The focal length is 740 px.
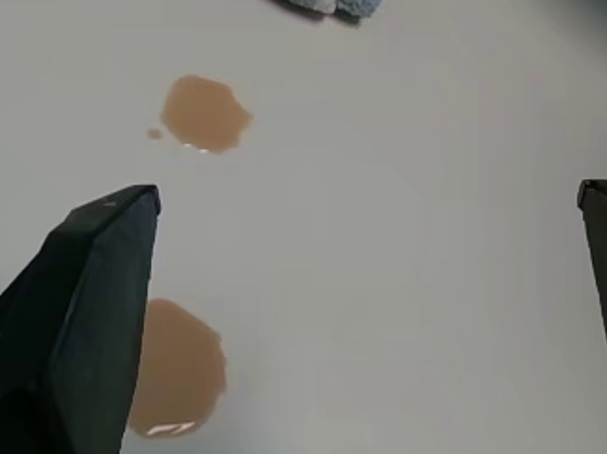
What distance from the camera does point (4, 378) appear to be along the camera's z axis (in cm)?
7.8

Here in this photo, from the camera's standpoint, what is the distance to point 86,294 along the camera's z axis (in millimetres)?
93

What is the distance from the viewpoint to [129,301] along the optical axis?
10.9cm

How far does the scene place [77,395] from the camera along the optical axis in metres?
0.087

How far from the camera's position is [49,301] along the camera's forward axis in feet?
0.289

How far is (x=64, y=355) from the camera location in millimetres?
84

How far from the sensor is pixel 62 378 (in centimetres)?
8.3
